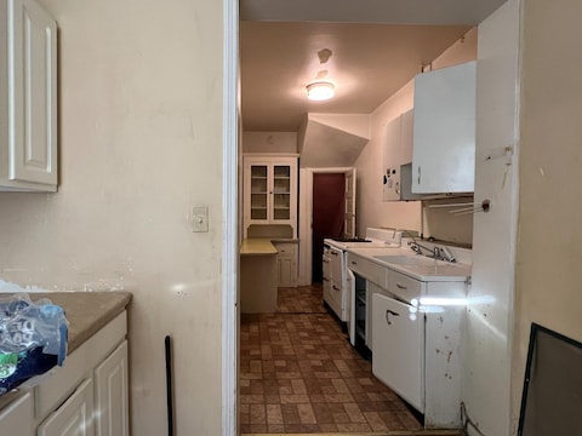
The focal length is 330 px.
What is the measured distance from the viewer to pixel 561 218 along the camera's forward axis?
54.2 inches

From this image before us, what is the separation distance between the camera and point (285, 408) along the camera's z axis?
2.13 metres

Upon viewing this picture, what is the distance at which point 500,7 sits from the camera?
5.55ft

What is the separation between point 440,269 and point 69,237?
215cm

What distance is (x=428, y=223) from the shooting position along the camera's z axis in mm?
3191

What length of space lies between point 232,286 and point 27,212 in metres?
0.95

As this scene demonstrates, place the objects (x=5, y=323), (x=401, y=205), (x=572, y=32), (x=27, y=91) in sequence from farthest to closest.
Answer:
(x=401, y=205), (x=572, y=32), (x=27, y=91), (x=5, y=323)

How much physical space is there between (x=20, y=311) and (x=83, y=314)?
270mm

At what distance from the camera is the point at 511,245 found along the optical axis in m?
1.62

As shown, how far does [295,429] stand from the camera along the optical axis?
1.93 metres

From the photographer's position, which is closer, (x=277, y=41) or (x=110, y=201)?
(x=110, y=201)

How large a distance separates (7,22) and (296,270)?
15.7ft

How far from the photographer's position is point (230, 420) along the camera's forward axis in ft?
4.74

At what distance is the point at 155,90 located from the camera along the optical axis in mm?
1390

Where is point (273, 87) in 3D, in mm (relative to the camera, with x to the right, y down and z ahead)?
(-212, -1441, 3631)

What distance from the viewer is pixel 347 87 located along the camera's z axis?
3700 millimetres

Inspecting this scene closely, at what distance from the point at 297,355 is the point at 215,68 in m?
2.45

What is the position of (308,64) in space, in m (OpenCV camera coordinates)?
(0.15, -1.43, 3.09)

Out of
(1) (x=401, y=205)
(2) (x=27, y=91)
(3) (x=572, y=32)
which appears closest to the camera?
(2) (x=27, y=91)

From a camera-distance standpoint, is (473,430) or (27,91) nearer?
(27,91)

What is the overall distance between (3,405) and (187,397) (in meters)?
0.88

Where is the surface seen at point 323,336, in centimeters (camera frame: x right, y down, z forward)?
(31, 122, 343)

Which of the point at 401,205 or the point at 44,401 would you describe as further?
the point at 401,205
